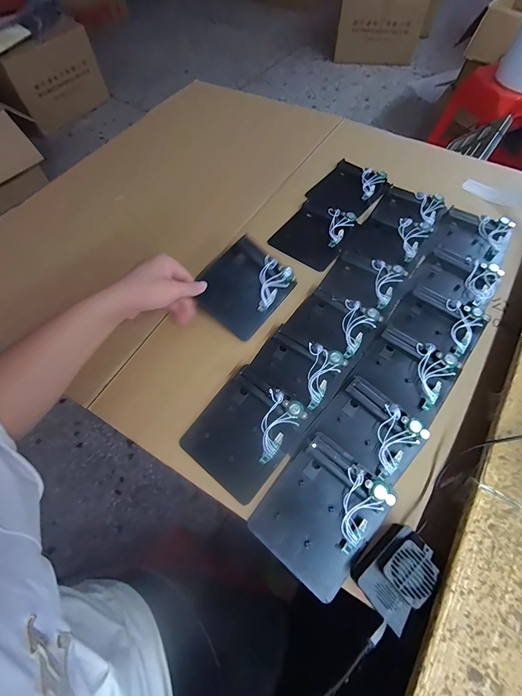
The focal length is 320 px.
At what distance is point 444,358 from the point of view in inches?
15.86

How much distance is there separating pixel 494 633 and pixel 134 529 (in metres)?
1.017

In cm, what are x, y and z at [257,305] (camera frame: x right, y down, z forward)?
(-0.6, -6.1, 46.3)

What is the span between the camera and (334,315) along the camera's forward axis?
451 mm

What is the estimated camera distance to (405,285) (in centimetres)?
48.6

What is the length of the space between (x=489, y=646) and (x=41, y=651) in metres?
0.338

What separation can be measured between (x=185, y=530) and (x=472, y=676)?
3.021 ft

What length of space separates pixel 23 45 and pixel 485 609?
118.22 inches

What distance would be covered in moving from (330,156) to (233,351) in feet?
1.518

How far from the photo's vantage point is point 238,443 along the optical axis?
1.267 feet

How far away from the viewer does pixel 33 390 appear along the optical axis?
36.1 centimetres

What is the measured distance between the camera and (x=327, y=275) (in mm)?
511

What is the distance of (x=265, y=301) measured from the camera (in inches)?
18.26

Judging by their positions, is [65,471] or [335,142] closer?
[335,142]

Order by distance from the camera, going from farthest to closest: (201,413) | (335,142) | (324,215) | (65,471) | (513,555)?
(65,471) → (335,142) → (324,215) → (201,413) → (513,555)

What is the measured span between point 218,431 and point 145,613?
0.827 ft

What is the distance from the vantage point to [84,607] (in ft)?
1.218

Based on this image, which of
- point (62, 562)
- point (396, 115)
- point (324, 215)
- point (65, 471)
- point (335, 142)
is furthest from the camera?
point (396, 115)

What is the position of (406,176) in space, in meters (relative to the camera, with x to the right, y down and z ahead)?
(0.292, -0.345, 0.641)

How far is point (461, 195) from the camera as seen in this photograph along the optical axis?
62.1 centimetres

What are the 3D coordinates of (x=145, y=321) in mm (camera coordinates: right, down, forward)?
(-169, -38, 467)

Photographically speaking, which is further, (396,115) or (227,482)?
(396,115)
